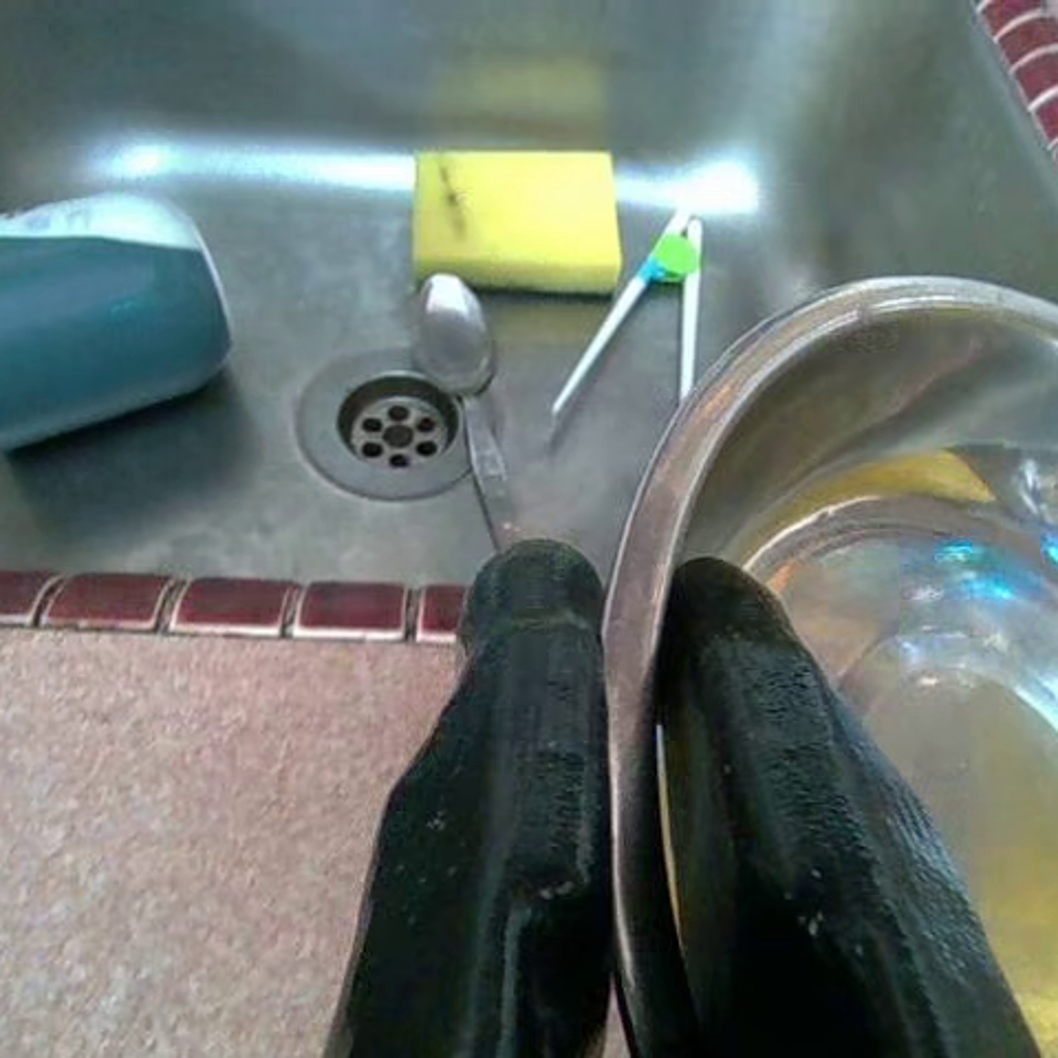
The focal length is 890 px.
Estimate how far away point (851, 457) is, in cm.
14.8
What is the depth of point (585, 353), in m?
0.39
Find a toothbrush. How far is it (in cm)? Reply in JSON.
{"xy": [622, 322], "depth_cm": 40.4}
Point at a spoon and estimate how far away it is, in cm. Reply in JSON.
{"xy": [461, 366], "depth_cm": 37.4}
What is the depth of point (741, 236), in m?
0.43
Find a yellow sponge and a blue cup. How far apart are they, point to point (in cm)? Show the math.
Yellow sponge: pixel (514, 214), depth ≈ 39.8 cm
Blue cup: pixel (51, 307), depth ≈ 29.1 cm
Gap in the image plane ≈ 16.2 cm
Depth gap = 39.8 - 29.1 = 10.7 cm
Total distance = √(gap in the image plane² + depth gap²) = √(16.2² + 10.7²) = 19.4 cm
